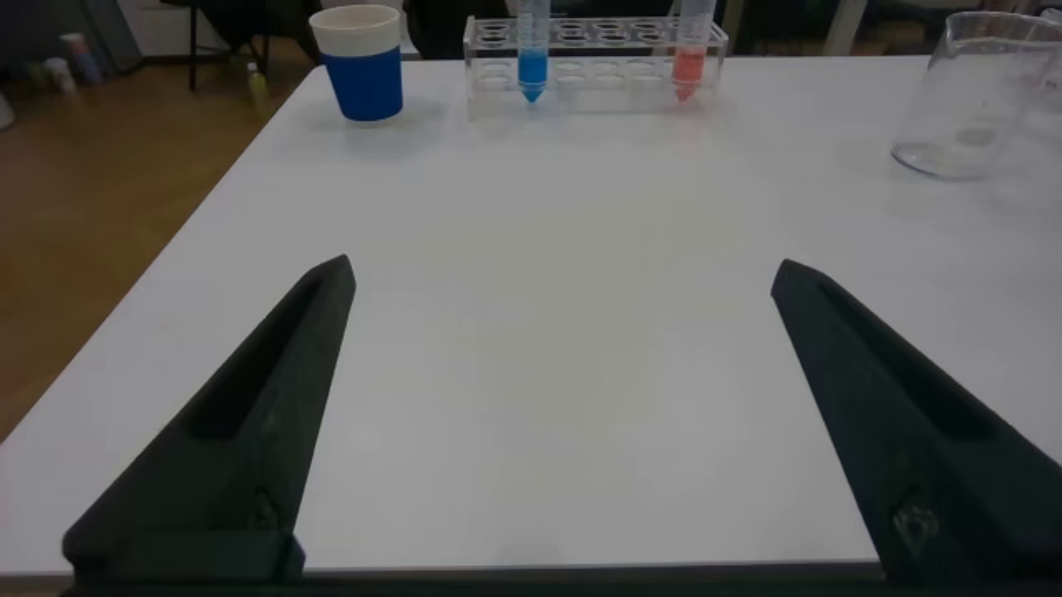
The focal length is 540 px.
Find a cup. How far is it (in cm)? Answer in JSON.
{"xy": [355, 30], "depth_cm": 43.8}
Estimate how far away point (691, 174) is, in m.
0.434
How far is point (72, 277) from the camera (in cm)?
146.9
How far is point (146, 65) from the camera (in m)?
2.700
